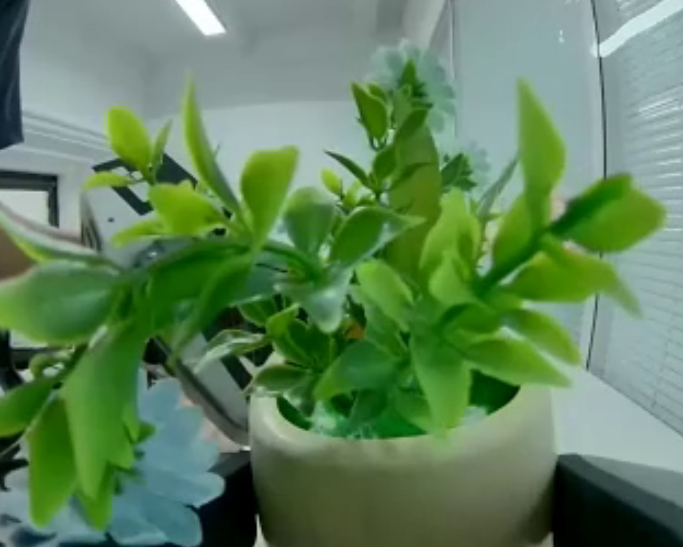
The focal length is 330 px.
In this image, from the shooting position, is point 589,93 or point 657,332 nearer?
point 657,332

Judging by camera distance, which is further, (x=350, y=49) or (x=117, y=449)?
(x=350, y=49)

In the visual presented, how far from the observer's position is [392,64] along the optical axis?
107 mm

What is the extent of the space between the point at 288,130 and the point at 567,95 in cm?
270.4

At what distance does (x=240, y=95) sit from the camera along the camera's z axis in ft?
9.449

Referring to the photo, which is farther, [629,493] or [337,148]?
[337,148]

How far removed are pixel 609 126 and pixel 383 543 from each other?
66.8cm

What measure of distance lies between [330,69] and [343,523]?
3.342 meters

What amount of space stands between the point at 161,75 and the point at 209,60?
1.671ft

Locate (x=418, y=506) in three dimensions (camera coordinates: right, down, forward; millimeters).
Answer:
(16, 56, 68)

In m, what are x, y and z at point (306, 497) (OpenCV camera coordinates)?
(-0.011, 0.057, 0.077)

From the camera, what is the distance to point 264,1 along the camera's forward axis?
7.678 feet

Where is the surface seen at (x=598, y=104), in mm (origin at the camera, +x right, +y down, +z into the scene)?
(448, -317, 451)

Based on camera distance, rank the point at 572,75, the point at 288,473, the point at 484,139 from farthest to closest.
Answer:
the point at 484,139 > the point at 572,75 > the point at 288,473

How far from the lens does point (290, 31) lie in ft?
9.047

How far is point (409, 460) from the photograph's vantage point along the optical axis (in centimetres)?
6.9

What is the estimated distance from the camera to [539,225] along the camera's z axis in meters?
0.071

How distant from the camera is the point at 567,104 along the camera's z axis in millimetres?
550

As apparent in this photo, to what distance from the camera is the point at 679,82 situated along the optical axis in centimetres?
27.2

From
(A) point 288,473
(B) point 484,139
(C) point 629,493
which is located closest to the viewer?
(C) point 629,493

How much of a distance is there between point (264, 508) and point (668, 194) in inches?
22.31

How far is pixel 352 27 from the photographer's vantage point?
2726mm

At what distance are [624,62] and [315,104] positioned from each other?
284.2cm
